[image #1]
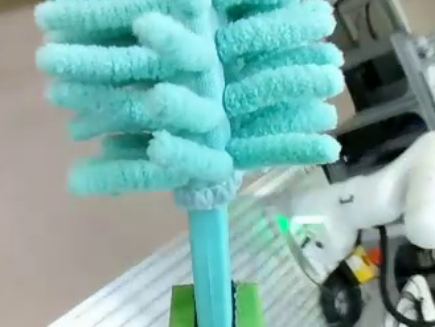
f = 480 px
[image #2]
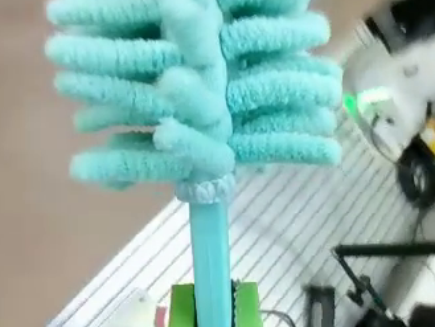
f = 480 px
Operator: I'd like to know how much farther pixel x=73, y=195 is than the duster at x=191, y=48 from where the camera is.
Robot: 49 cm.
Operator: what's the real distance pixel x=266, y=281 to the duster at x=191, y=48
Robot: 81 cm.
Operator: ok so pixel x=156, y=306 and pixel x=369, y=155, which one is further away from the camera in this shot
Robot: Pixel x=369, y=155.
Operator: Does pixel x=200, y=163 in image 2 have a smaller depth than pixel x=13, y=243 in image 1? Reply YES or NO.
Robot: YES.
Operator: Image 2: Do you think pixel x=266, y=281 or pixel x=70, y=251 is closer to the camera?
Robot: Pixel x=70, y=251.
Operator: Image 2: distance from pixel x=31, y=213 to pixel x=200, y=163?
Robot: 51 cm.
